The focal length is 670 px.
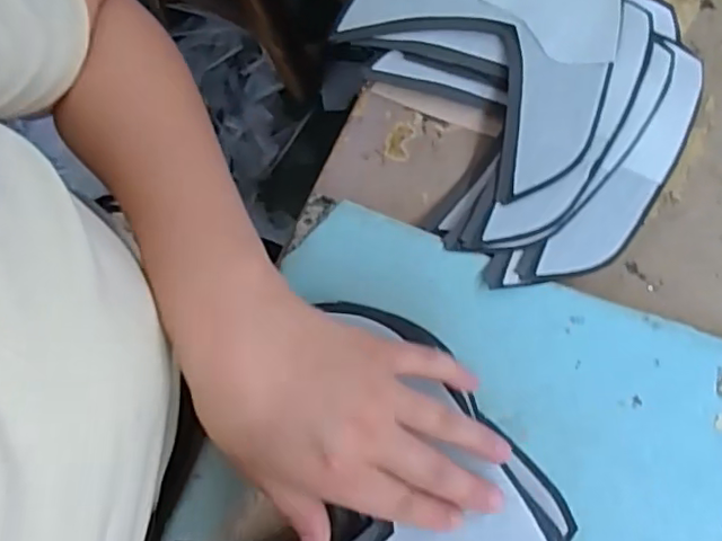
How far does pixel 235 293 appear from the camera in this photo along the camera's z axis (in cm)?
29.3

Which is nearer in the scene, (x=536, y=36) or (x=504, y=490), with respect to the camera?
(x=504, y=490)

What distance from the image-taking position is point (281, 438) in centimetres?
29.1

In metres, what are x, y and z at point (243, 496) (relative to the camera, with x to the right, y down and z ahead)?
(-0.066, 0.128, 0.391)

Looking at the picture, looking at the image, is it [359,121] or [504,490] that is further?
[359,121]

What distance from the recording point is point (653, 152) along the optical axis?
1.341 feet

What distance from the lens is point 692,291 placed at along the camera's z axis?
408 mm

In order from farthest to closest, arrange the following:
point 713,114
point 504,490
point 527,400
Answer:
point 713,114 → point 527,400 → point 504,490

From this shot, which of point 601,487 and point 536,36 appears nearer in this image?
point 601,487

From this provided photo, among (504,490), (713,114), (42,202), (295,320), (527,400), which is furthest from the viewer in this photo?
(713,114)

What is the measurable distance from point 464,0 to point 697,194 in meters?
0.200

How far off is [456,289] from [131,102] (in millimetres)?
203

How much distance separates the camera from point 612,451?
373 millimetres

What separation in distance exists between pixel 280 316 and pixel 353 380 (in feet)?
0.143

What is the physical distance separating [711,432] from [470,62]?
0.269m

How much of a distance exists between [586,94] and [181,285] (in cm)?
27.4

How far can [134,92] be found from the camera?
339 millimetres

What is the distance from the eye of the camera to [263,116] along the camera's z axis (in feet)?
3.760

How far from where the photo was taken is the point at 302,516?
316 mm

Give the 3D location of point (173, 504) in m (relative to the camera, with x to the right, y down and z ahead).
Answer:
(-0.106, 0.132, 0.395)

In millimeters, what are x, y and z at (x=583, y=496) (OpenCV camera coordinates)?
(125, 126, 369)

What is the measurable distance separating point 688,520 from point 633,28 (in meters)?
0.298

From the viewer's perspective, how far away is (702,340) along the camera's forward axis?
14.89 inches
